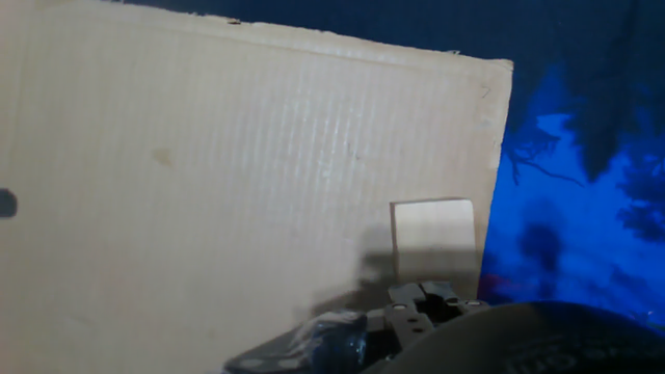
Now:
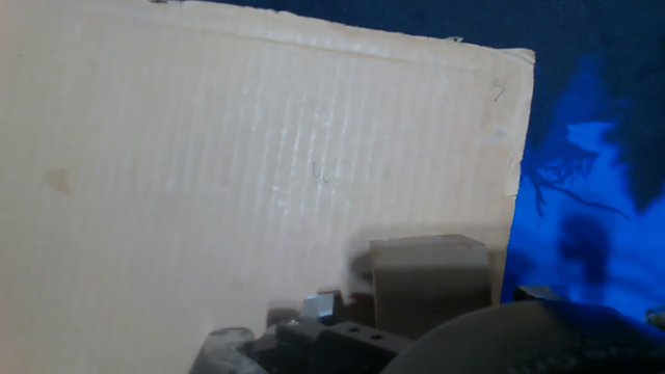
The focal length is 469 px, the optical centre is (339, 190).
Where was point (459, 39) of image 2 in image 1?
[457, 52]
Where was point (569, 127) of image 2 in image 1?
[539, 117]
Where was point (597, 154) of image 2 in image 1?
[559, 138]
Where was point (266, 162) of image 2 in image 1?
[314, 144]
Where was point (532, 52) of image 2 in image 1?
[511, 62]
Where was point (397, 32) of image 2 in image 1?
[411, 47]
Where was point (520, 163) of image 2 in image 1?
[500, 144]
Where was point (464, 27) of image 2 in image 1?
[461, 43]
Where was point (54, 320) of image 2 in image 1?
[160, 258]
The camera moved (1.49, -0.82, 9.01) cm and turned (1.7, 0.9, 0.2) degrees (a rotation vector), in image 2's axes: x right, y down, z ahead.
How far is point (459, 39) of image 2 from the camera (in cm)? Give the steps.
Same point in image 1: (457, 52)
Lens distortion: small
Without the rotation = (457, 52) rotated by (-1.7, -0.9, -0.2) degrees = (448, 67)
Parallax in y = 67 - 39 = 28 px
Pixels from centre = 67 - 190 = -123 px
Depth = (focal length × move down - pixels from centre × move ahead) / parallax = (469 × (-0.82) - (-123) × 9.01) / 28 = (-384.58 - (-1108.23)) / 28 = 723.65 / 28 = 25.8 cm
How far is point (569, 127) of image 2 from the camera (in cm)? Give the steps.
Same point in image 1: (539, 117)
Lens distortion: small
Without the rotation = (539, 117) rotated by (-1.7, -0.9, -0.2) degrees = (529, 131)
Parallax in x = 529 - 569 = -40 px
Pixels from centre = 529 - 339 = 190 px
Depth = (focal length × move right - pixels from centre × move ahead) / parallax = (469 × 1.49 - 190 × 9.01) / (-40) = (698.81 - 1711.9) / (-40) = -1013.09 / (-40) = 25.3 cm
